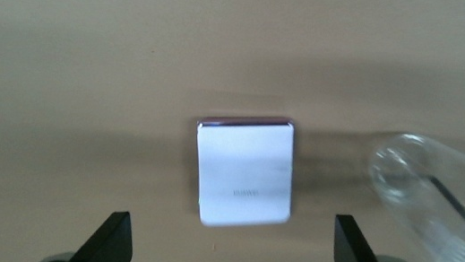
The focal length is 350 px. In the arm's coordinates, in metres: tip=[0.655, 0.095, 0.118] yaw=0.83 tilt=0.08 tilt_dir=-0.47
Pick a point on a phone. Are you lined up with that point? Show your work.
Phone: at (245, 170)
Spot straight below the gripper: (241, 146)
Error right in the picture ~ 0.003 m
Error up in the picture ~ -0.021 m
Picture right, in the arm's axes = (cos(yaw), sin(yaw)) = (cos(0.83), sin(0.83)) = (0.675, 0.738)
Picture up, in the arm's axes = (-sin(yaw), cos(yaw)) = (-0.738, 0.675)
Move = error right * picture right + error up * picture up = 0.003 * (0.675, 0.738) + (-0.021) * (-0.738, 0.675) = (0.018, -0.012) m
Goal = tip + move = (0.655, 0.095) + (0.018, -0.012) = (0.673, 0.083) m
Distance to move = sqrt(0.018**2 + (-0.012)**2) = 0.022 m
Lined up (within 0.02 m)? 0.022 >= 0.02, so no
